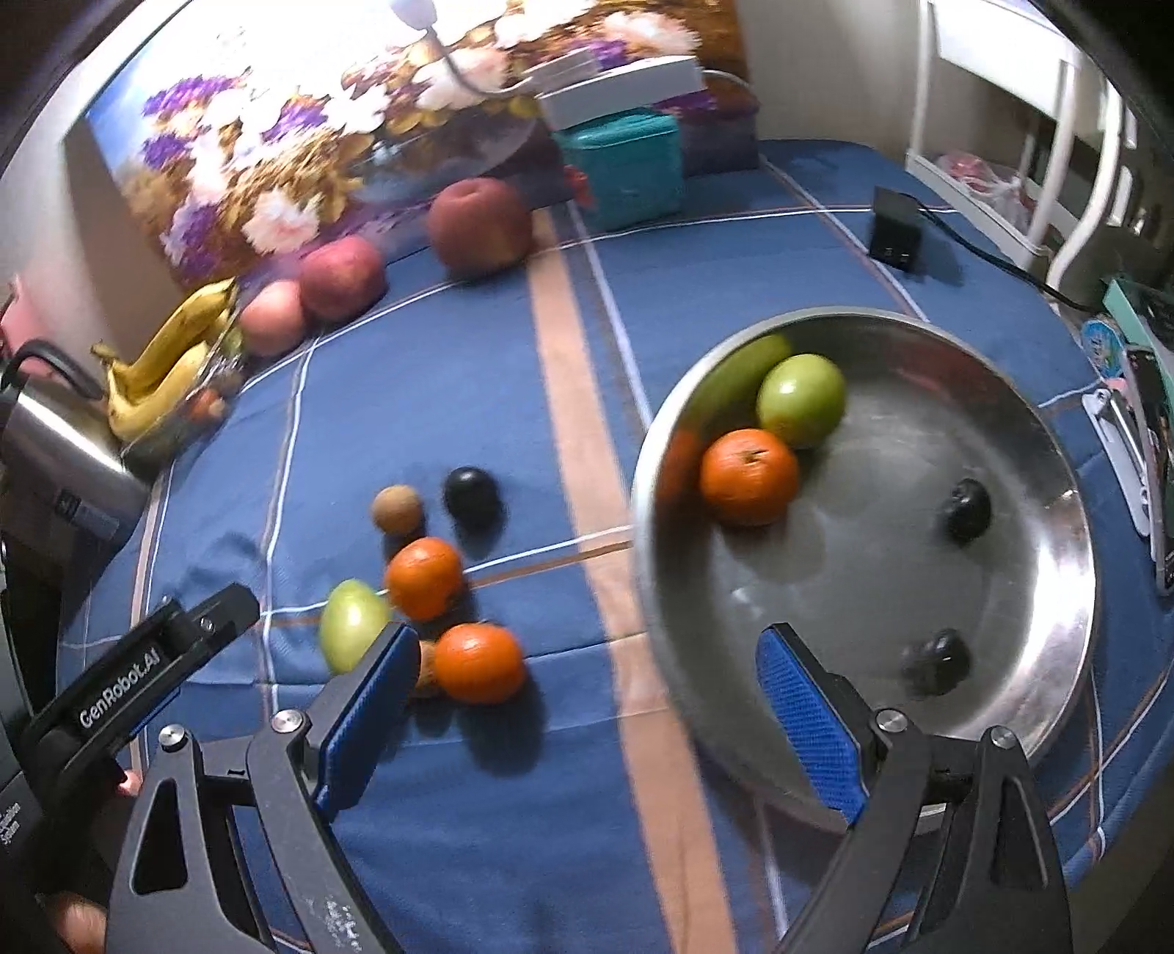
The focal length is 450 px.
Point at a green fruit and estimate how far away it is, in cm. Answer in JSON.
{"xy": [802, 401], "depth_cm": 16.6}
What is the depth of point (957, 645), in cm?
12.4
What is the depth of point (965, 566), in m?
0.152
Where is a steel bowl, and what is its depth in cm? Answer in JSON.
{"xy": [881, 573], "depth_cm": 16.3}
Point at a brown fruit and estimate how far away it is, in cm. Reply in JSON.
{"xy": [397, 508], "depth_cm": 20.3}
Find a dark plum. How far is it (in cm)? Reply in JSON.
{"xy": [472, 496], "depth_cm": 19.6}
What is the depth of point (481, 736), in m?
0.168
